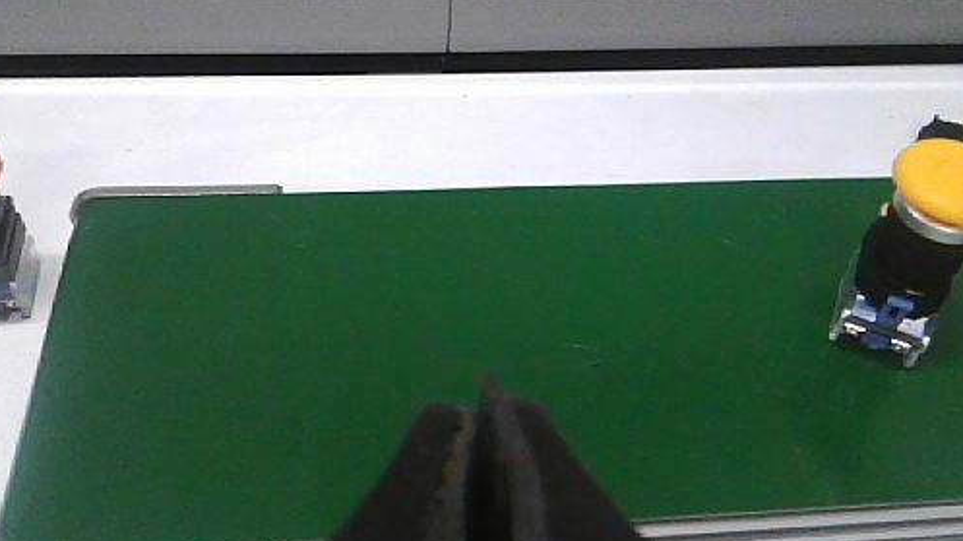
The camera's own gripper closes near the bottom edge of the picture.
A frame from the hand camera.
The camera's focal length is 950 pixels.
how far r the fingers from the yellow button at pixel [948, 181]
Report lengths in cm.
approx. 25.2 centimeters
